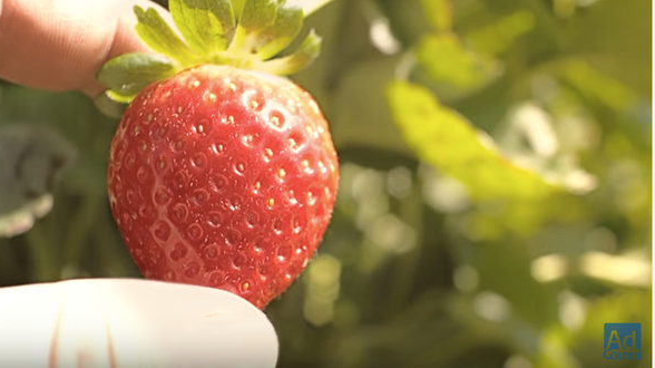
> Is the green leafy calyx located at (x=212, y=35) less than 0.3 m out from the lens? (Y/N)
Y
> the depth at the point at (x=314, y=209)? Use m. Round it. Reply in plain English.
I'd say 0.17 m.
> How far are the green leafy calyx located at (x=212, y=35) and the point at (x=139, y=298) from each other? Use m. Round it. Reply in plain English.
The distance is about 0.04 m.
